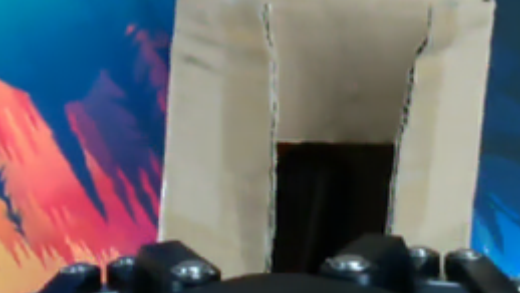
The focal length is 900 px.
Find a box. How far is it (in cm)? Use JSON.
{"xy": [330, 55], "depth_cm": 32.0}
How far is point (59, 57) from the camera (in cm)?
45.5
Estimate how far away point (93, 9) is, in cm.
45.2
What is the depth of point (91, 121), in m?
0.46
